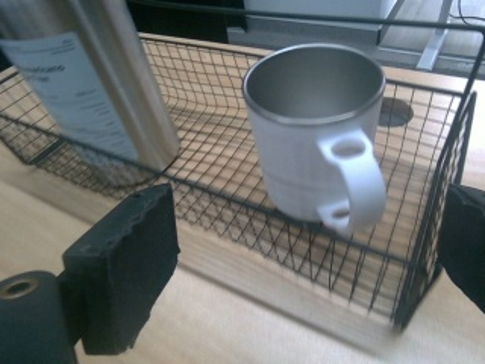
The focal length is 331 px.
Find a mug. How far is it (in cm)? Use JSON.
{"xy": [314, 129], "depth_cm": 17.7}
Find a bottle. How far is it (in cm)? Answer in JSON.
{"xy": [87, 74], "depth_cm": 22.2}
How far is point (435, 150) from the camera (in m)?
0.292
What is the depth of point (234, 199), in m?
0.174
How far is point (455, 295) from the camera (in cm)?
20.7
